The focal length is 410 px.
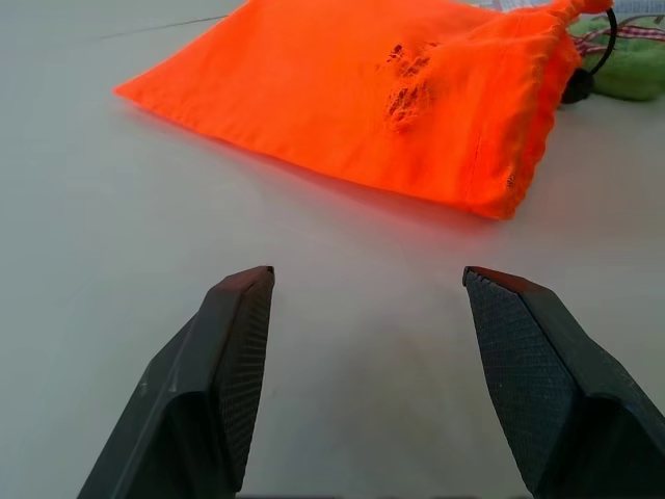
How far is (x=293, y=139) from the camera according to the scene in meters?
0.166

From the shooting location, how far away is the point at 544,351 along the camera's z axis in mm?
66

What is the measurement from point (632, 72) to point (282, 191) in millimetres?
188

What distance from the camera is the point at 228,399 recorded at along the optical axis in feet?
0.211

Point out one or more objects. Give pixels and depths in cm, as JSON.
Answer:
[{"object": "pouch", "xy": [365, 95], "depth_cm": 16.3}]

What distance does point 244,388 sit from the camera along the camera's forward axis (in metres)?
0.072

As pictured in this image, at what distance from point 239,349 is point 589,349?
0.057 meters

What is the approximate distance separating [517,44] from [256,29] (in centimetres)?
13.1

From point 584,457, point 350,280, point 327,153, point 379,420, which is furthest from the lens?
point 327,153

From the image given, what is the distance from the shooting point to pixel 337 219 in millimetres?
147

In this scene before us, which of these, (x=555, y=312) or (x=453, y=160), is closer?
(x=555, y=312)

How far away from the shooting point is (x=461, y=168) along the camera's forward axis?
0.137 m

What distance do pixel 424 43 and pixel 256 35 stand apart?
0.297 ft

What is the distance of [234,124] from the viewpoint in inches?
7.06

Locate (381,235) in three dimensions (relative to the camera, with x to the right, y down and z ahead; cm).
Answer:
(1.7, -0.5, 14.1)

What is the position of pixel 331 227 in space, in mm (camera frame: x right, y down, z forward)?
(0, -9, 145)

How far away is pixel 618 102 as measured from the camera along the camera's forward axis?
0.675ft

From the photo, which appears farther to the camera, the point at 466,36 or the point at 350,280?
the point at 466,36
